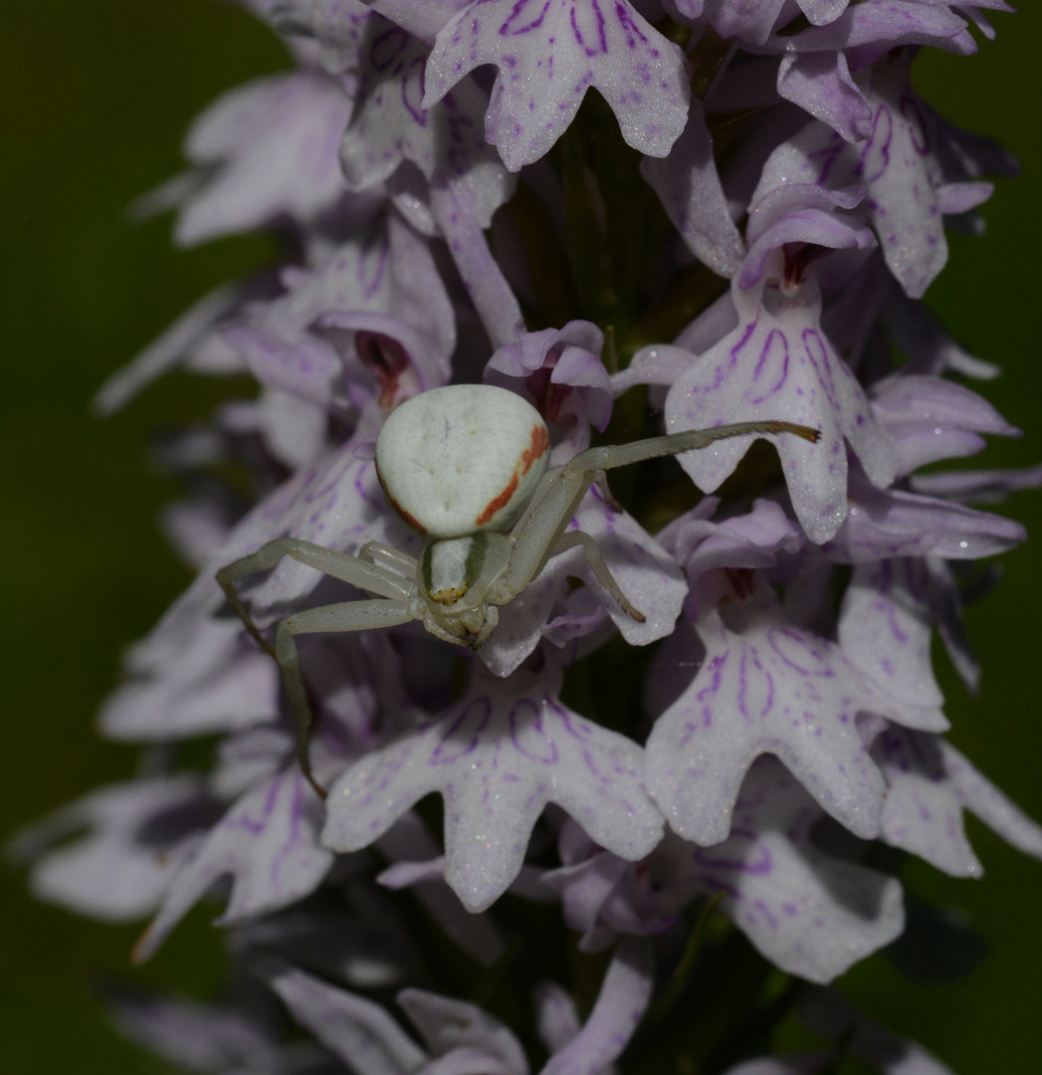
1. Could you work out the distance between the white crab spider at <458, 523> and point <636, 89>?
They're about 0.6 in apart.
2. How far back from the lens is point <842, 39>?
Depth: 3.1 in.
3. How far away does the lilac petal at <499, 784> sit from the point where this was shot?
The depth is 3.2 in.
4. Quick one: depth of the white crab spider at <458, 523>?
It's about 3.2 in away.
